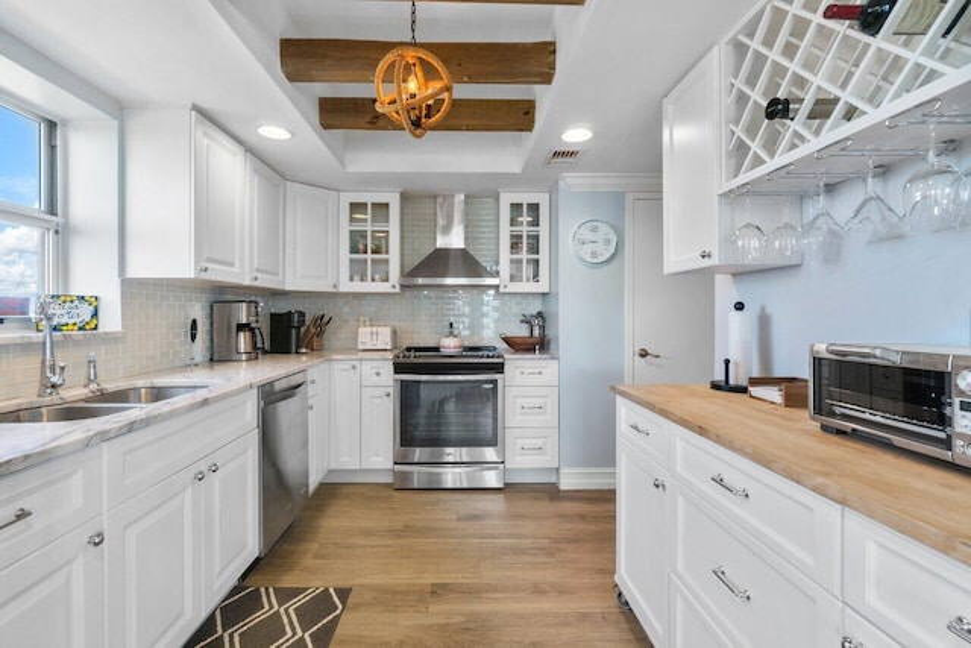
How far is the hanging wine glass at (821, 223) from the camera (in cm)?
138.3
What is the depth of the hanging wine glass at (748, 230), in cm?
156.9
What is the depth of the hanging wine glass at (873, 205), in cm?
123.4
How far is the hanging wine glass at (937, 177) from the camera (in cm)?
101.6
